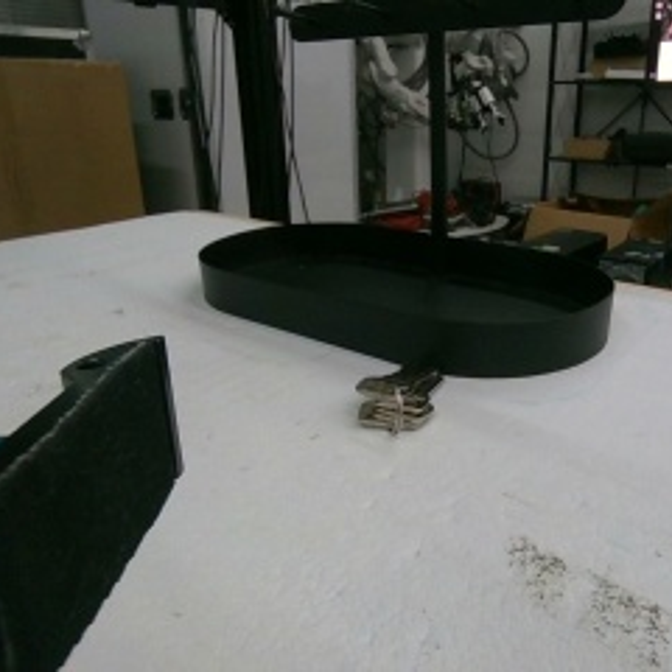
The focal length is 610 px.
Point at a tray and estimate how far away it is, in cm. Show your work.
Location: (270, 287)
Edge pixels: (203, 270), (605, 327)
Apparent span = sqrt((605 - 203)**2 + (327 - 270)**2) = 406 px
Actual span ~ 25.3 cm
Depth = focal length * actual span / apparent span = 610 * 25.3 / 406 = 38.0 cm
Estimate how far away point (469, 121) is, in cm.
311.2
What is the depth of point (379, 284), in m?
0.448
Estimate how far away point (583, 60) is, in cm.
285.2
